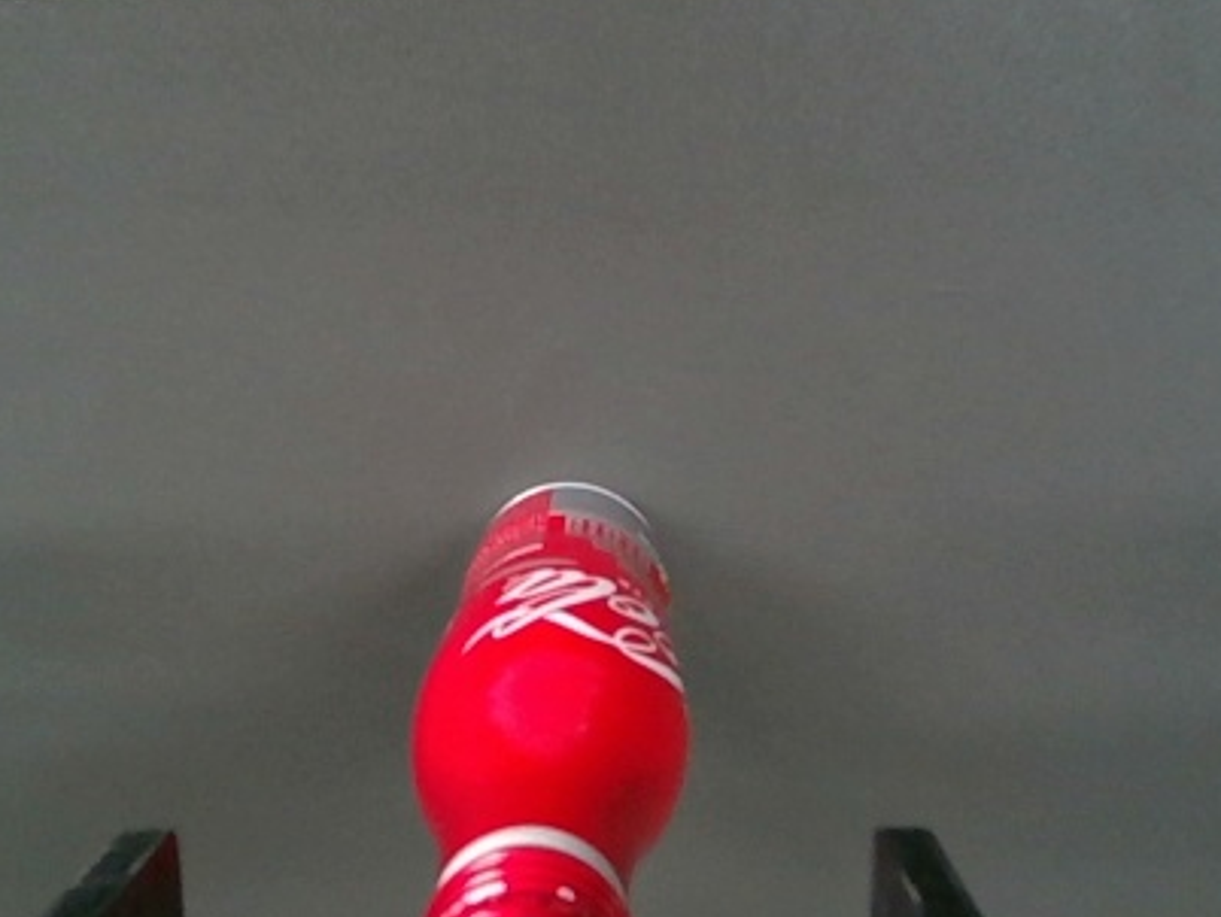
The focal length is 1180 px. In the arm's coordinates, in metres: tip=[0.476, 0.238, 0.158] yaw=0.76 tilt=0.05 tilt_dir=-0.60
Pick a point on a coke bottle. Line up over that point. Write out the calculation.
Coke bottle: pixel (551, 721)
Where the gripper would land: (516, 827)
Offset right in the image: about 0.004 m
Offset up in the image: about 0.003 m
Image right, in the arm's axes = (cos(yaw), sin(yaw)) = (cos(0.76), sin(0.76)) = (0.725, 0.689)
Image up, in the arm's axes = (-sin(yaw), cos(yaw)) = (-0.689, 0.725)
Move = offset right * image right + offset up * image up = 0.004 * (0.725, 0.689) + 0.003 * (-0.689, 0.725) = (0.001, 0.005) m
Goal = tip + move = (0.476, 0.238) + (0.001, 0.005) = (0.477, 0.243) m
Length of the move = sqrt(0.001^2 + 0.005^2) = 0.005 m
Already lined up (within 0.02 m)? 0.005 < 0.02, so yes
